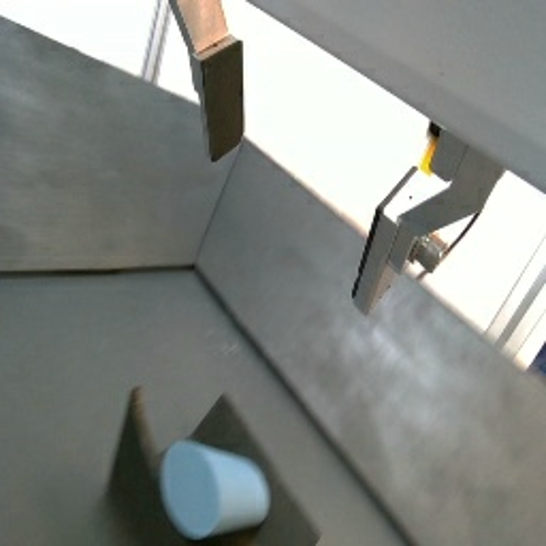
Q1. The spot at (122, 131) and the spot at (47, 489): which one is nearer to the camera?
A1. spot at (47, 489)

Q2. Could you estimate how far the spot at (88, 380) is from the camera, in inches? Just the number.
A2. 11.7

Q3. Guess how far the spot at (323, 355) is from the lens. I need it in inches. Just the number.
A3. 16.6

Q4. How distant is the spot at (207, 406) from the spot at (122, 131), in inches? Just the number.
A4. 11.6

